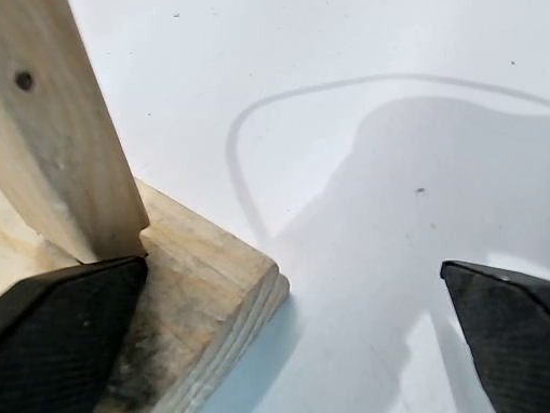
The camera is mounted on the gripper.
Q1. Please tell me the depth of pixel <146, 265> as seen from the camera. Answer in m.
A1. 0.096 m

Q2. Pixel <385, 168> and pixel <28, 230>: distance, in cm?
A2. 13.9 cm

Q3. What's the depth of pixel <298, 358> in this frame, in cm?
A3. 10.3 cm

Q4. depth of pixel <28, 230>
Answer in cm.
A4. 10.9 cm

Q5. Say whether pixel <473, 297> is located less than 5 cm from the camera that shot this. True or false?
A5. False

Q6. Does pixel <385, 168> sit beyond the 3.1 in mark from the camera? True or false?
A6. True

